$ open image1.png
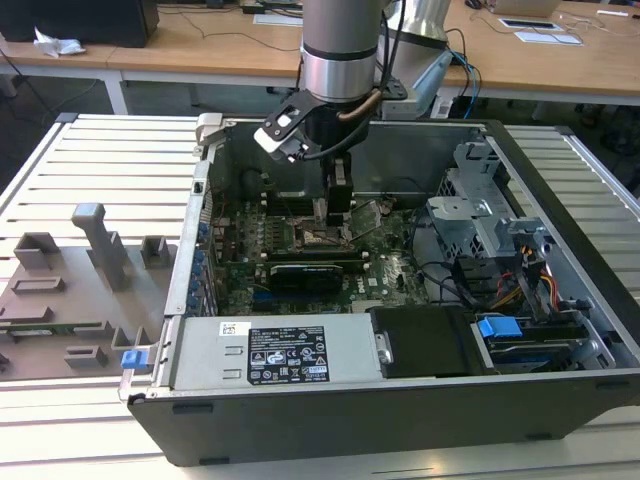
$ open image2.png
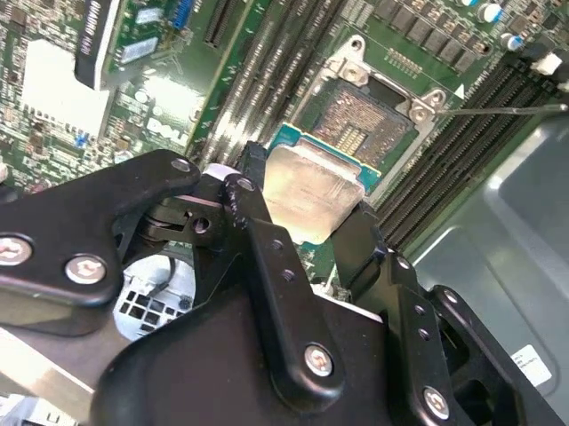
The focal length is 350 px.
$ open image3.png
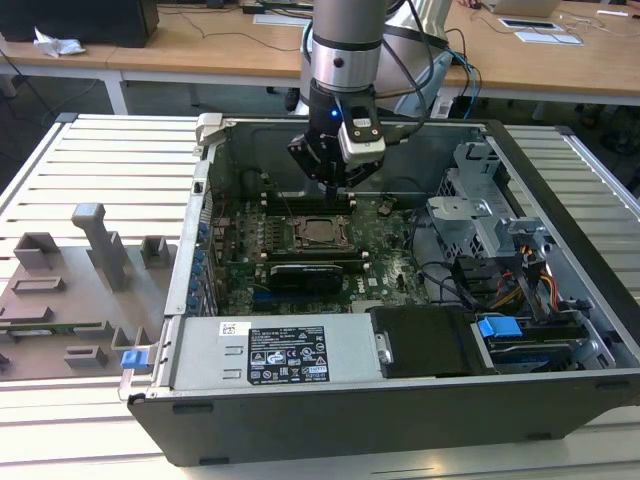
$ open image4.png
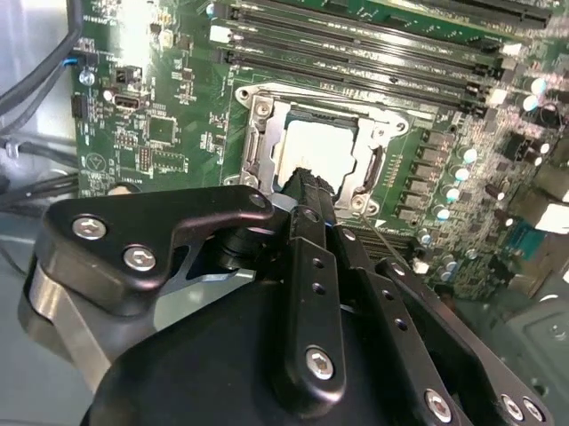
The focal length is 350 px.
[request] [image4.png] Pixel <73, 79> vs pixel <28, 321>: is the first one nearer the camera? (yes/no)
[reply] No.
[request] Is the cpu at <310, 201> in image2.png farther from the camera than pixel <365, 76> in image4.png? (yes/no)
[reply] No.
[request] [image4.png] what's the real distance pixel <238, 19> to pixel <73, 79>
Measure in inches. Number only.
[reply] 3.9
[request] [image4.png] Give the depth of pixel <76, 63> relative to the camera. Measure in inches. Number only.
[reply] 7.4
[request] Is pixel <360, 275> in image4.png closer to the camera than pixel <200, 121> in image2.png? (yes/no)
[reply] Yes.
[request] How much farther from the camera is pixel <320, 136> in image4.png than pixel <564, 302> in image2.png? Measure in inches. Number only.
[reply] 1.9
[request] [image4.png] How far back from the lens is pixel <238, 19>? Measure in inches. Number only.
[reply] 7.0
